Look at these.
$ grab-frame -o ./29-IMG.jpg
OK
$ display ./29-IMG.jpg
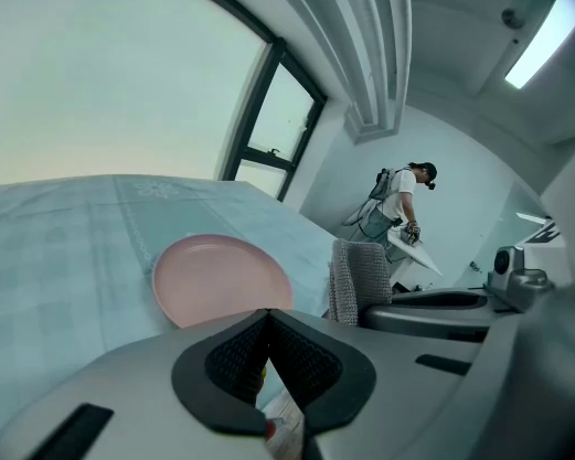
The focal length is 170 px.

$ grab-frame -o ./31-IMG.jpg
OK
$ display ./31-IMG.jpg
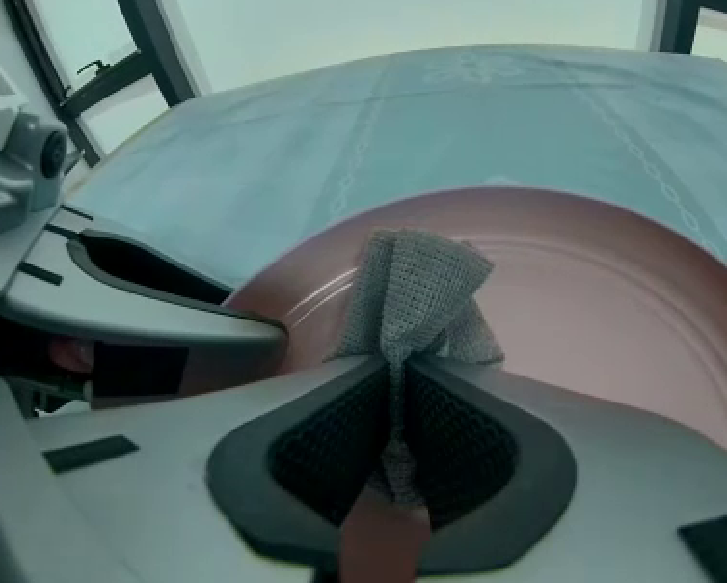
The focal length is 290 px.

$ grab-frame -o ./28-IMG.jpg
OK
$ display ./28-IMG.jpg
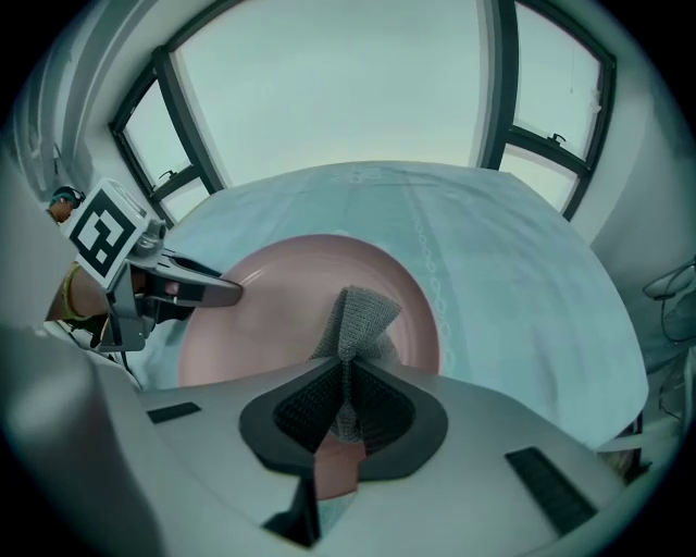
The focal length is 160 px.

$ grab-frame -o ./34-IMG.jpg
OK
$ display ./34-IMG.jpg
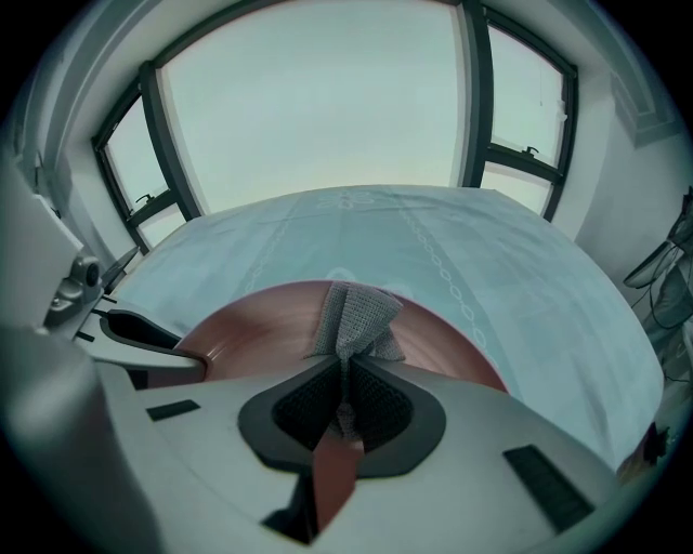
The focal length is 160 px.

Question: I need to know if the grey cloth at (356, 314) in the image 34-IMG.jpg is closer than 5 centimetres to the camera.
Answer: No.

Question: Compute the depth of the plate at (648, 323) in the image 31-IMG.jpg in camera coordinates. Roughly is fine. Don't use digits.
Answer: Ten centimetres.

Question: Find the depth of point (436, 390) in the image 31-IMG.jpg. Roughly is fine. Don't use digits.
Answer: Nine centimetres.

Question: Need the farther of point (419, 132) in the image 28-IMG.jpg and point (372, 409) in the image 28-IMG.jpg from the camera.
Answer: Point (419, 132) in the image 28-IMG.jpg.

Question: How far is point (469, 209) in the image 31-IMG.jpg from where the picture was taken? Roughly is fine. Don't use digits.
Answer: Fourteen centimetres.

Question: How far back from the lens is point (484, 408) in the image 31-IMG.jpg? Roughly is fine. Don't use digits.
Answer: Seven centimetres.

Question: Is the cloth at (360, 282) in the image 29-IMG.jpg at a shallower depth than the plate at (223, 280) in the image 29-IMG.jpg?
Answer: Yes.

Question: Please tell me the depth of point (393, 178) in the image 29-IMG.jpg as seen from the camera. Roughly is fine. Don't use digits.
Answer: One hundred forty-four centimetres.

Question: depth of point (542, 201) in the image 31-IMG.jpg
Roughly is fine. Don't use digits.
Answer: Twelve centimetres.

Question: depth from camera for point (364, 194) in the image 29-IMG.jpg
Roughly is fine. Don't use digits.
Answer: Two hundred thirty-five centimetres.

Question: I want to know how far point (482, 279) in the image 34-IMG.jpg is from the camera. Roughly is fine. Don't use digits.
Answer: Seventeen centimetres.

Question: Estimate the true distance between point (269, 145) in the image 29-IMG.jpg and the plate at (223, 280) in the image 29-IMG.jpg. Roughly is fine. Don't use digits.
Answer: One hundred forty-six centimetres.

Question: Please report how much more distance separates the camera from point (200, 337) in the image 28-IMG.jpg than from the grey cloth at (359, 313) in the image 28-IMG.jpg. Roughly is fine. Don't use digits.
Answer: Four centimetres.

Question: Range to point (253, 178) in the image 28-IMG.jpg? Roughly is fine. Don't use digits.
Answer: Ninety centimetres.

